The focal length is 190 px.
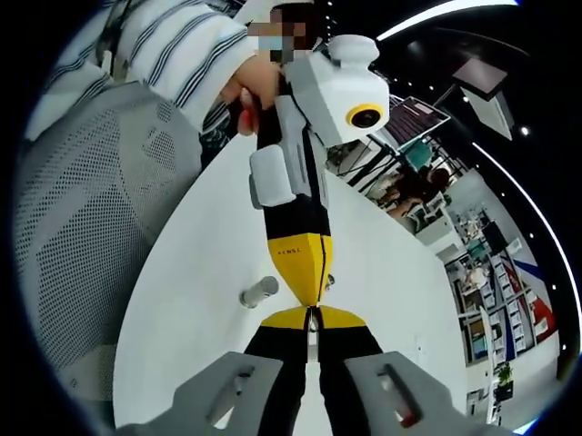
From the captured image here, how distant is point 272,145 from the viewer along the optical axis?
3.77 inches

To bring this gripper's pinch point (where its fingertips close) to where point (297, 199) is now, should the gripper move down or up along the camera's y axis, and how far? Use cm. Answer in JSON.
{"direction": "up", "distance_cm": 7.4}

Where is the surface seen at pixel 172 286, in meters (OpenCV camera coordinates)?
(-0.146, 0.071, 0.170)

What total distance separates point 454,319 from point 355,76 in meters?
1.026

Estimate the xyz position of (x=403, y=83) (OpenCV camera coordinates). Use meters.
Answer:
(2.485, -3.472, 3.369)

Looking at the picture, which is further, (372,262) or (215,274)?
(372,262)

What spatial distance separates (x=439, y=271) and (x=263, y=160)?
1.024 meters

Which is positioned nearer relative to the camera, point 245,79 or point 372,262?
point 245,79

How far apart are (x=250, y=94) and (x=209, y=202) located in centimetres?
18.9

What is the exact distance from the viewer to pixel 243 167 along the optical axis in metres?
0.351

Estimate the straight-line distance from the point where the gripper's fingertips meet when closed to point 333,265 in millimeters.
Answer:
227

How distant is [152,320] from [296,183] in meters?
0.199

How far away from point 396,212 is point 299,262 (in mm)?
2313

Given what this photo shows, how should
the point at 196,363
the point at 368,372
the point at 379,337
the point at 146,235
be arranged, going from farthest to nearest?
the point at 379,337, the point at 146,235, the point at 196,363, the point at 368,372

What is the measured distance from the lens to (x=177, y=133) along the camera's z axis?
0.203m

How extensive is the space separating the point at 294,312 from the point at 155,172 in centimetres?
23.6

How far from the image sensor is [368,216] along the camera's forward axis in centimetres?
55.4

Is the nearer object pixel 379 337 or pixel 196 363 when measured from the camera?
pixel 196 363

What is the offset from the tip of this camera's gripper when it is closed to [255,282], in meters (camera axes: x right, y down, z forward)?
(-0.066, 0.017, 0.115)

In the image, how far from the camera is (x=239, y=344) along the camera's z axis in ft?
0.584

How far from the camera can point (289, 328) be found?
84 mm

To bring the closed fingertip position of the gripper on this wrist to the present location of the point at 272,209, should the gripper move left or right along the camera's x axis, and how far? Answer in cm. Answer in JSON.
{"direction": "left", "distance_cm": 2.1}

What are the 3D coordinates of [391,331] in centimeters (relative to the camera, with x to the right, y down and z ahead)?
(18.8, 23.2, 33.3)

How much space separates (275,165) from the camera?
9.6cm

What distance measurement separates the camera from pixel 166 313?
0.489 ft

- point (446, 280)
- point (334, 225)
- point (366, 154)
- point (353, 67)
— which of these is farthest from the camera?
point (366, 154)

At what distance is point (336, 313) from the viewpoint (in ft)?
0.323
